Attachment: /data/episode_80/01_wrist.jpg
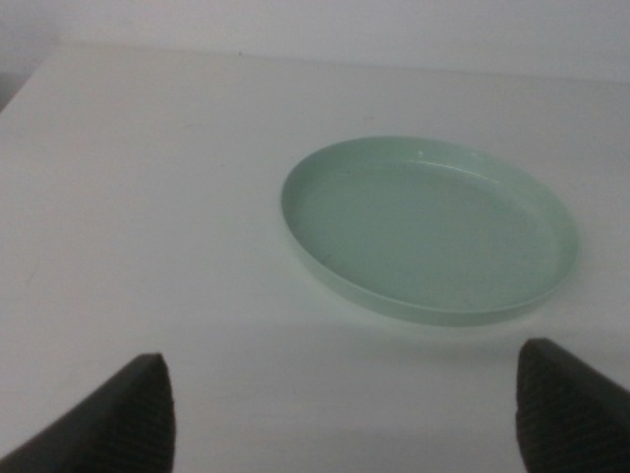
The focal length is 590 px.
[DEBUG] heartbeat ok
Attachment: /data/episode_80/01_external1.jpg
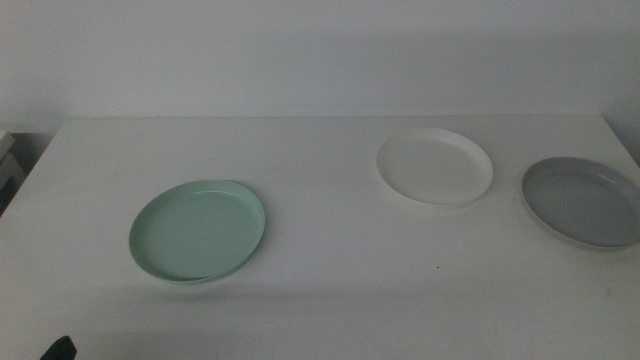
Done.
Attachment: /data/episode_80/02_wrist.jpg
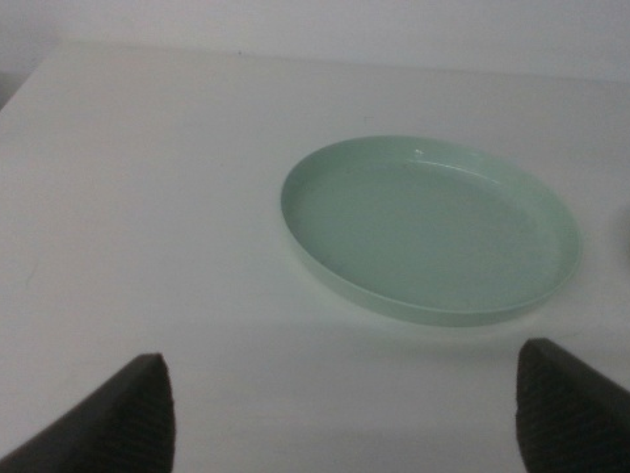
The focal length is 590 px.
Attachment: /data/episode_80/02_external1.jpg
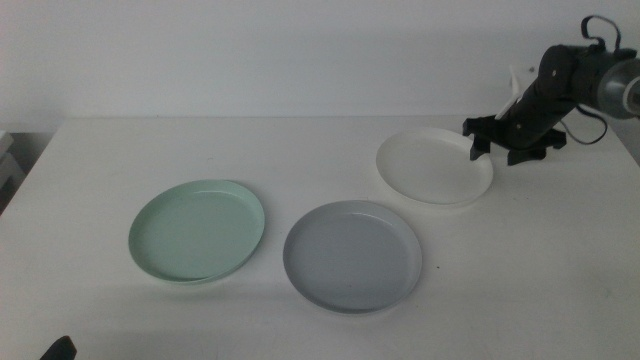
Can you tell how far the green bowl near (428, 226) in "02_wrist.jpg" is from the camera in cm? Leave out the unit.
37.9
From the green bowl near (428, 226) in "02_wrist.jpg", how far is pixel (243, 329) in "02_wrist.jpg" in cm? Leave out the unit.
14.4
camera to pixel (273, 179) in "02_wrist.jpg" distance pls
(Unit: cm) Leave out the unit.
42.1
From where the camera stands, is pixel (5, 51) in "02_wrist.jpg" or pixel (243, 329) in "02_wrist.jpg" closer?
pixel (243, 329) in "02_wrist.jpg"
